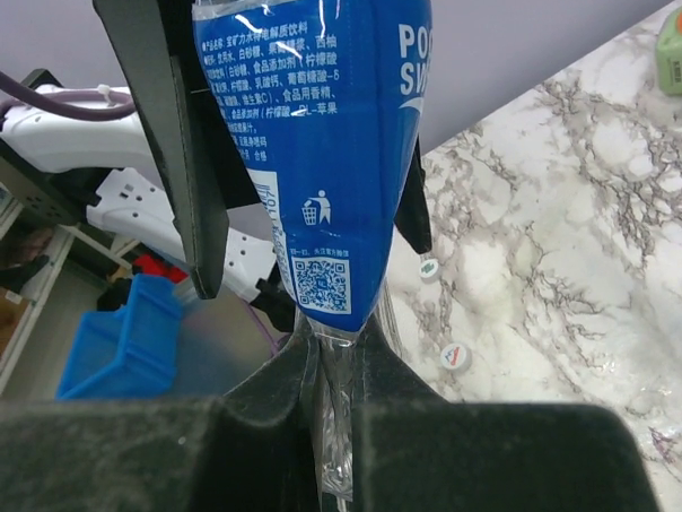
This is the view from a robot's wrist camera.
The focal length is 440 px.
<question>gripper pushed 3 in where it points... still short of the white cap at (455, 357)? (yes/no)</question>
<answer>yes</answer>
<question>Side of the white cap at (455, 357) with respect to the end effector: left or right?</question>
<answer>right</answer>
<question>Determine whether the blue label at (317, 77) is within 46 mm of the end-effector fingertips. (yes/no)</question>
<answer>no</answer>
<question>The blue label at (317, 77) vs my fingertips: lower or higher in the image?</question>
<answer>higher</answer>
